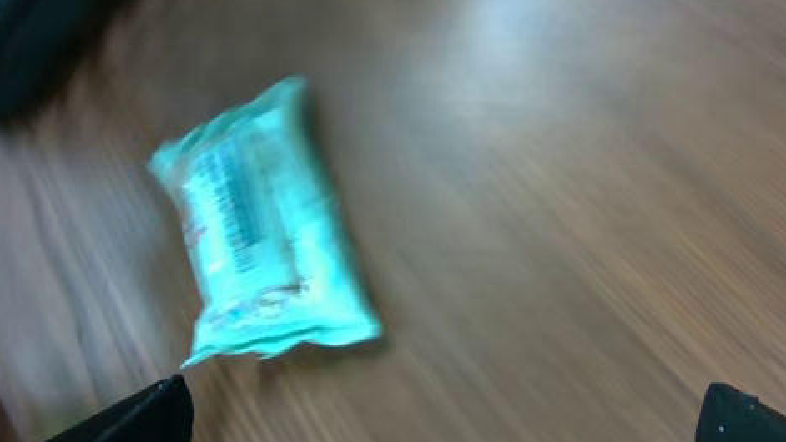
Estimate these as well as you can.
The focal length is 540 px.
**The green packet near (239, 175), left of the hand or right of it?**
left

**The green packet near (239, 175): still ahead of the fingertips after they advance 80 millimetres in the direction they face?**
yes

